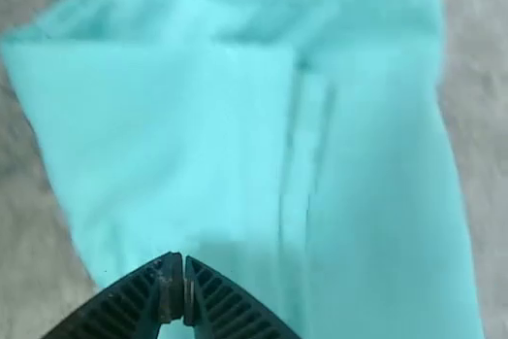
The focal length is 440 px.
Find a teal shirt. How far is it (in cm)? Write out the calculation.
Location: (258, 155)
Endpoints: (69, 228), (457, 175)
Apparent span = sqrt((457 - 69)**2 + (228 - 175)**2) = 392 px
Real span ~ 13.9 cm
Depth = focal length * real span / apparent span = 440 * 13.9 / 392 = 15.6 cm
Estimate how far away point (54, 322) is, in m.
0.161
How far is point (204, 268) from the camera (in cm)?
12.2
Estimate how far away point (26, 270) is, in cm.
15.5
